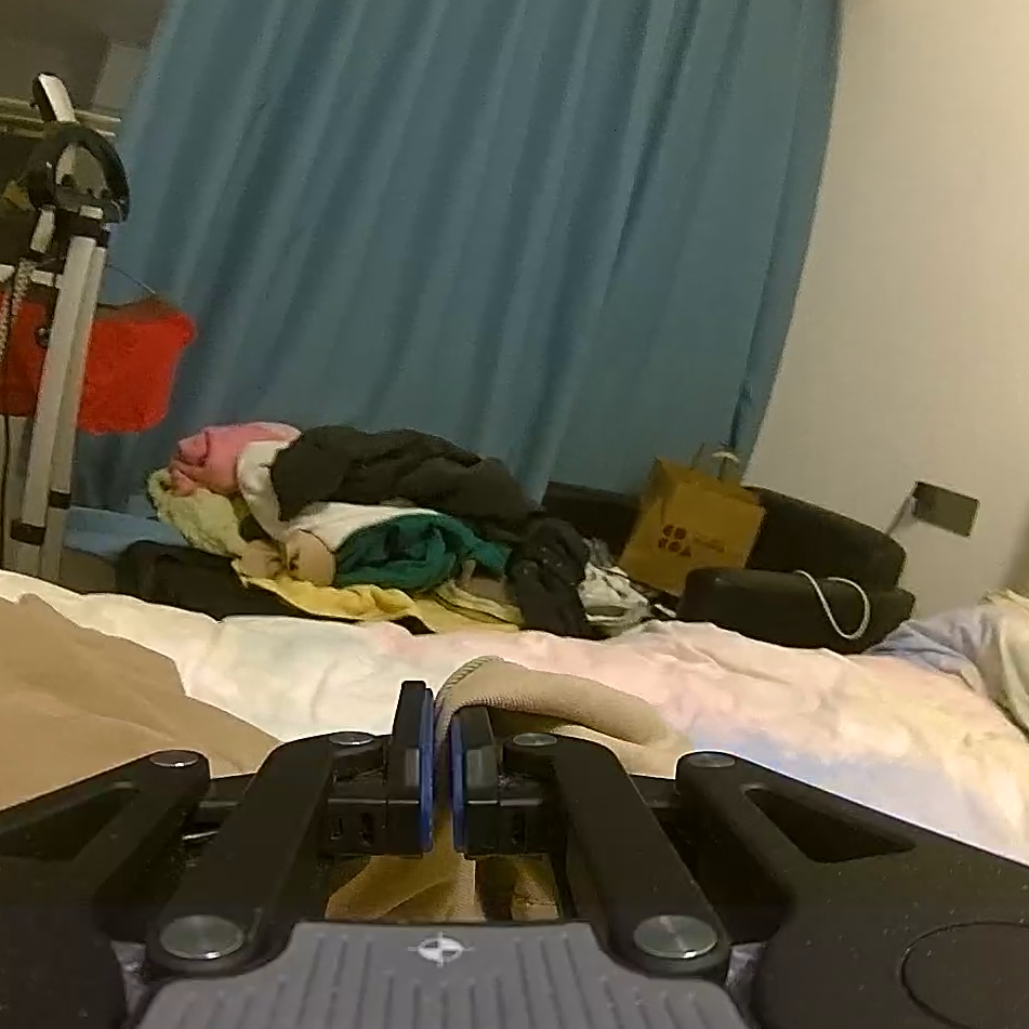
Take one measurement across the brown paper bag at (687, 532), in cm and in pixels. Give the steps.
Actual span ≈ 27.3 cm
Edge pixels: (638, 515), (749, 553)
Span in the image = √((749 − 638)² + (553 − 515)²) = 117 px
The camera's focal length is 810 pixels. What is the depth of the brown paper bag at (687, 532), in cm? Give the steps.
Depth = focal length × actual span / span in the image = 810 × 27.3 / 117 = 189.0 cm
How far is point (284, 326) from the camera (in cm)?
158.2
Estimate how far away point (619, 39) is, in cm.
167.3
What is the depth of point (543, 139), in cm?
166.9
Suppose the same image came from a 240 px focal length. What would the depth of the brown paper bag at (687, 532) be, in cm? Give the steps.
Depth = focal length × actual span / span in the image = 240 × 27.3 / 117 = 56.0 cm
